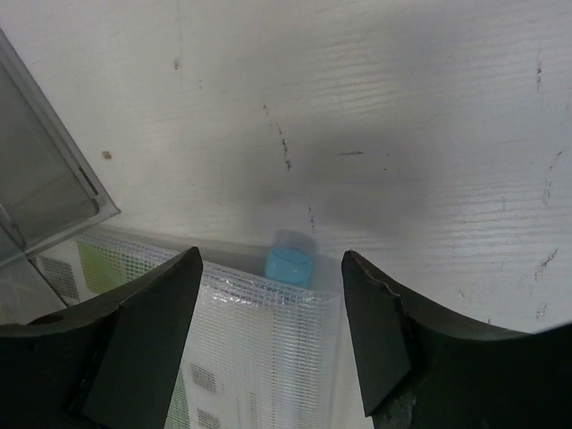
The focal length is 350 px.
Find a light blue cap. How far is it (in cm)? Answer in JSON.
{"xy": [289, 265], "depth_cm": 17.5}
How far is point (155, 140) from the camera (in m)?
0.190
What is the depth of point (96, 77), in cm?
18.7
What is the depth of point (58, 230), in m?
0.189
